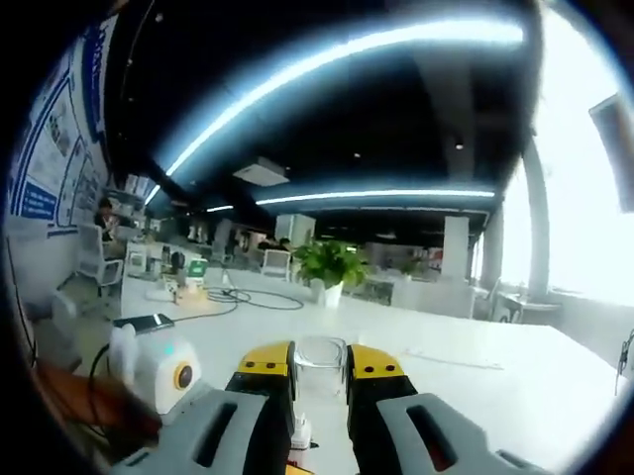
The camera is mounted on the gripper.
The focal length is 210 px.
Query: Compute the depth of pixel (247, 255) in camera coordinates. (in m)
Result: ~4.80m
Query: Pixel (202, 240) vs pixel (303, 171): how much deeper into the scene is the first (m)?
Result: ~0.91m
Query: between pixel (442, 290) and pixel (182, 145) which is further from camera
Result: pixel (182, 145)
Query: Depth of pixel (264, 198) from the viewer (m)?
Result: ~4.82m
